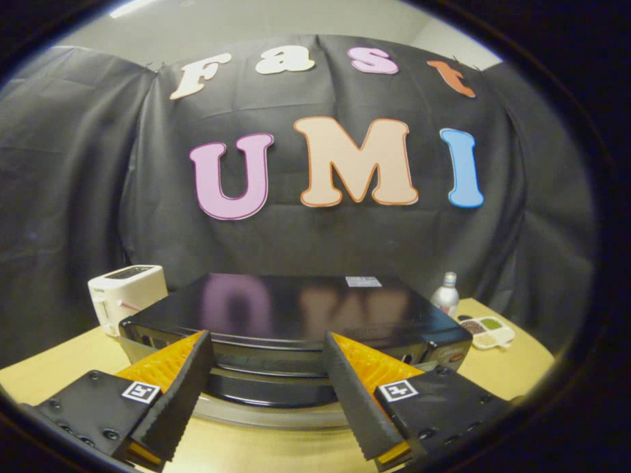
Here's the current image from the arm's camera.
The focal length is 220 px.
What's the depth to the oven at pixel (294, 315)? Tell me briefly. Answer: Somewhere near 8 inches.
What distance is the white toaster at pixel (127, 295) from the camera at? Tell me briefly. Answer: Depth: 12 inches.
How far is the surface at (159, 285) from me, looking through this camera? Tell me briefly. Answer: 17 inches or so.
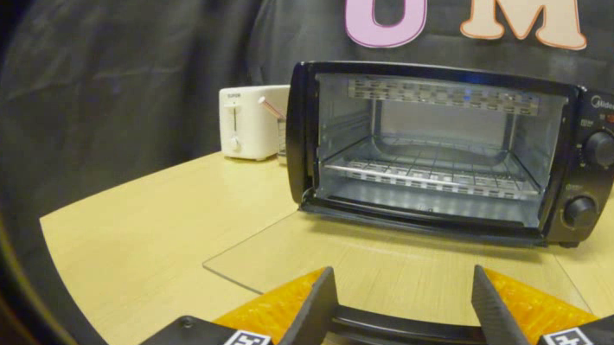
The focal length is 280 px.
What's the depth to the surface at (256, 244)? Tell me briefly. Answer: Somewhere near 12 inches.
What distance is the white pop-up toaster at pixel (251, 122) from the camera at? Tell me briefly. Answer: Depth: 22 inches.
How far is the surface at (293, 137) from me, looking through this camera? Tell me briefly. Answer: 12 inches or so.
